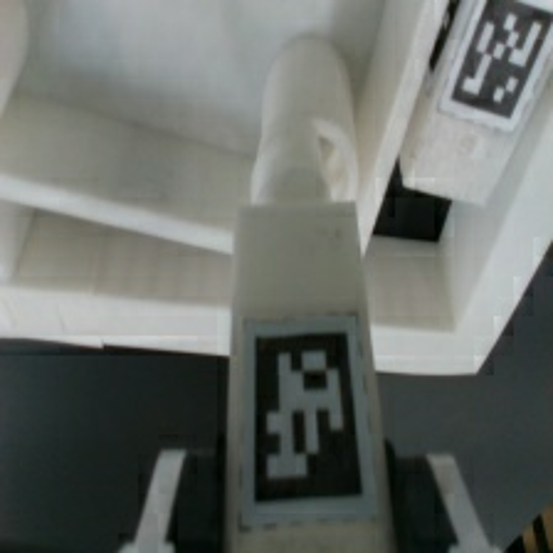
Question: how far the panel at (124, 149) from the spot at pixel (25, 485)
Roughly is fine.
Answer: ~26cm

Question: If I'm looking through this camera, how far away is the panel at (124, 149)? Roughly is fine.
Answer: ~15cm

Question: Which is farther out, the spot at pixel (164, 433) or the spot at pixel (220, 235)?
Answer: the spot at pixel (164, 433)

Question: closest to cam between the spot at pixel (144, 156) and the spot at pixel (18, 512)?
Answer: the spot at pixel (144, 156)

Question: What's the straight distance from the spot at pixel (144, 156) over to the spot at pixel (18, 512)? Roughly is fine.
Answer: ~31cm

Question: What's the depth of the spot at pixel (35, 418) in this frame? Roughly is fine.
Answer: ~27cm

Question: Camera-wise, the spot at pixel (524, 114) or the spot at pixel (25, 485), which is closer?
Answer: the spot at pixel (524, 114)

Question: How far would I have to move to get from the spot at pixel (164, 433) to the spot at pixel (524, 114) in a straight line? Roughly is fine.
Answer: ~24cm

